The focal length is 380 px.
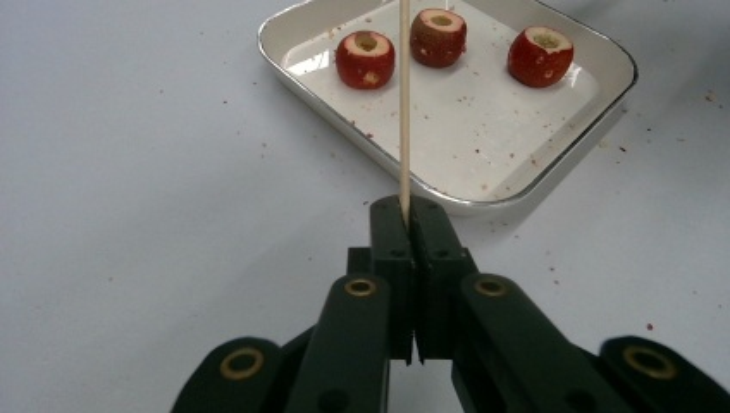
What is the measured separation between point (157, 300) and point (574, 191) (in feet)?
0.561

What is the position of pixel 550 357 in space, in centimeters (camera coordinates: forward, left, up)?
(4.8, -2.4, -2.0)

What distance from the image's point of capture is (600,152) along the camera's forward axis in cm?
17.7

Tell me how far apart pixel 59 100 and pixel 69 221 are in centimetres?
7.2

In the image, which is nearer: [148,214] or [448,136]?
[148,214]

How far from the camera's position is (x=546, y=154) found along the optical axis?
17.1cm

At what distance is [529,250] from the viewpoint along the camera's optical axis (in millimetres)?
146

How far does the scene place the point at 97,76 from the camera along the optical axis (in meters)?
0.184

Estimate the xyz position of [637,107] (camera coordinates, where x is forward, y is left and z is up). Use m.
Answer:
(0.198, -0.145, 0.053)

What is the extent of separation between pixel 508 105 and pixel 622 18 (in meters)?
0.138

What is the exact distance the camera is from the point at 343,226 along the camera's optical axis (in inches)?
5.78

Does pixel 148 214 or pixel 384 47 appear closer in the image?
pixel 148 214

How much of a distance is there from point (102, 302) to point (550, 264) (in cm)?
16.1

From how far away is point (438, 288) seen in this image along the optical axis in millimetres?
68

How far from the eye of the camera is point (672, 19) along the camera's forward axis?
249mm

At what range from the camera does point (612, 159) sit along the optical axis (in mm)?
176

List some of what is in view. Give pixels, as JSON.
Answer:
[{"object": "thin wooden skewer", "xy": [405, 104]}]
